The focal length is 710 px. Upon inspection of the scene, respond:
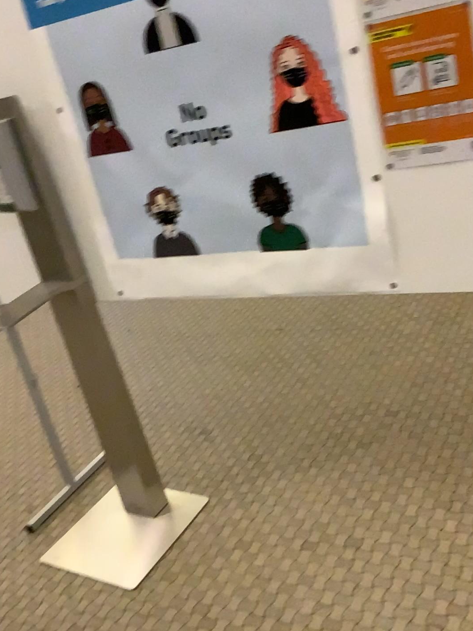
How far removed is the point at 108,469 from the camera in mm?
2404

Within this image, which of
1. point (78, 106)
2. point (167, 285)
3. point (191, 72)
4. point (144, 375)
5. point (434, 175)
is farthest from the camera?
point (144, 375)

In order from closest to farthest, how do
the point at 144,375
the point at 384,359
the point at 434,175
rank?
the point at 434,175, the point at 384,359, the point at 144,375

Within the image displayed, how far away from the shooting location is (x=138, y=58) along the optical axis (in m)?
1.63

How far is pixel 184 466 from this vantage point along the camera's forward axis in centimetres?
255

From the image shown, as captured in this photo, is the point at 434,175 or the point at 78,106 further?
the point at 78,106

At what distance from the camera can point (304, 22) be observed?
4.66ft

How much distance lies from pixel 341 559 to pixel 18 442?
1651 mm

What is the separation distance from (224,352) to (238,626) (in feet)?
5.35

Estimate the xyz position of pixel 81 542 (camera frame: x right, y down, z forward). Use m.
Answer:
(-0.50, 0.72, 2.31)

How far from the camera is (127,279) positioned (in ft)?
6.38

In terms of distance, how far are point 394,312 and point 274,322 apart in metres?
0.60

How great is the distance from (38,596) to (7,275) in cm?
95

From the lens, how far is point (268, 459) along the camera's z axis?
2.46 meters

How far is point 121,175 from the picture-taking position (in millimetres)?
1805

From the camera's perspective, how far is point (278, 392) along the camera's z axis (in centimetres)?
288

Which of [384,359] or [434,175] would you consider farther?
[384,359]

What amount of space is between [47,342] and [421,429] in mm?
2321

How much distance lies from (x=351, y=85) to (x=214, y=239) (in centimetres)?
52

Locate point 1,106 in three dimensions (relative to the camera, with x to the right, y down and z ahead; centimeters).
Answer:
(-63, -56, 188)

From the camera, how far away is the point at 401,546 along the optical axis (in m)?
1.94

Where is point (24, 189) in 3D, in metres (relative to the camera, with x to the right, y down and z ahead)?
(-0.57, -0.34, 1.91)
